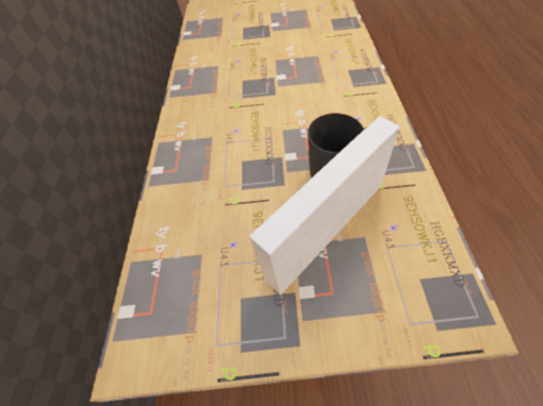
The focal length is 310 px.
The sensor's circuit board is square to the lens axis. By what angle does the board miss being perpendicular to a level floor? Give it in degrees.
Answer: 57 deg
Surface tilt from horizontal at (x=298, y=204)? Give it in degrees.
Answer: 0 deg
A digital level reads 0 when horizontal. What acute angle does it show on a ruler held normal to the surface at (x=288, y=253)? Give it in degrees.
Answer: 0 deg
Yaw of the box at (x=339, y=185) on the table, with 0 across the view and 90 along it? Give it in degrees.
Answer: 45 deg
